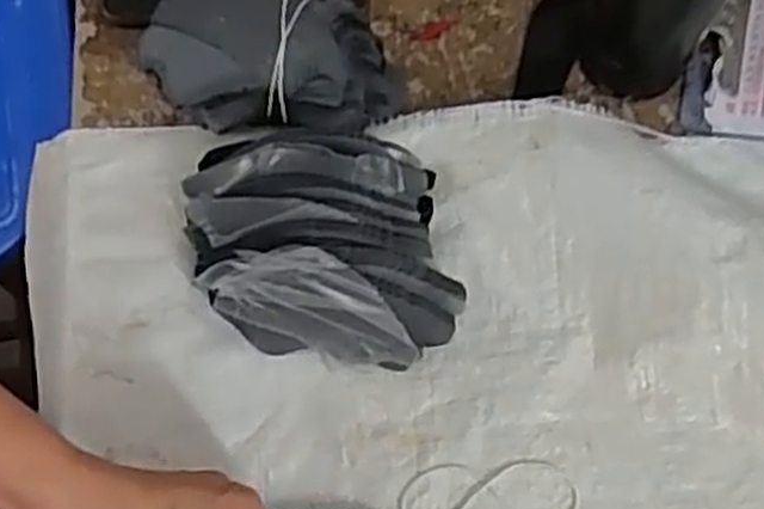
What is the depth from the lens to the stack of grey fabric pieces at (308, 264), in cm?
49.4
